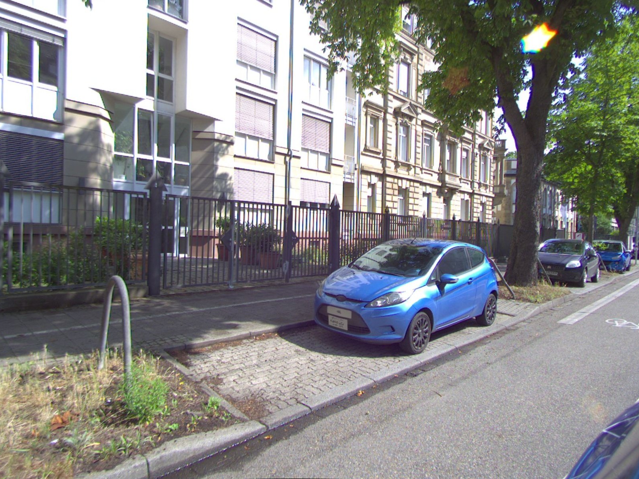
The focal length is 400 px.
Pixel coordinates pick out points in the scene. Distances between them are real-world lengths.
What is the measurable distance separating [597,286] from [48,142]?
57.1ft

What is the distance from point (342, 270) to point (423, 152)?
2236 cm

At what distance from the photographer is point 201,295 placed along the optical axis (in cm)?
776

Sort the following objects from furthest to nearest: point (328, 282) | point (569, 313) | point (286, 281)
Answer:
point (286, 281) > point (569, 313) > point (328, 282)

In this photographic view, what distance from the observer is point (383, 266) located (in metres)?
6.43

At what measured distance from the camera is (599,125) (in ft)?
50.7

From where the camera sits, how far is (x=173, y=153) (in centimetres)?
1450

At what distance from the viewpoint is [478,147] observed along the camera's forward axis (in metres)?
32.7

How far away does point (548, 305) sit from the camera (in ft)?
29.5

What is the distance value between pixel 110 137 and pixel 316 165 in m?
9.61

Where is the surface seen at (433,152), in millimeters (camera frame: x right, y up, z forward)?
(7810, 5795, 27740)

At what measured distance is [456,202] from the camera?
30.5 metres

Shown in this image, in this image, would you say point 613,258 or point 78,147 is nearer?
point 78,147

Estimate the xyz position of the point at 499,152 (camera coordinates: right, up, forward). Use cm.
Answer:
(1559, 729, 3547)

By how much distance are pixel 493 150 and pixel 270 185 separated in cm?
2499

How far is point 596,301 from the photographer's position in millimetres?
10203

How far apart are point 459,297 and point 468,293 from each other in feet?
0.92

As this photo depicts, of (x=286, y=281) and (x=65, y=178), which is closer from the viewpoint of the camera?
(x=286, y=281)

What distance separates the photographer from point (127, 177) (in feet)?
47.8

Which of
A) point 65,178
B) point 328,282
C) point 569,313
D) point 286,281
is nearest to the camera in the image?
point 328,282

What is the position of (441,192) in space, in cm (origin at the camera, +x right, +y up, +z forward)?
(857, 323, 2863)

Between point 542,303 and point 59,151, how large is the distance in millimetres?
13401

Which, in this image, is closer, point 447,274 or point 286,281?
point 447,274
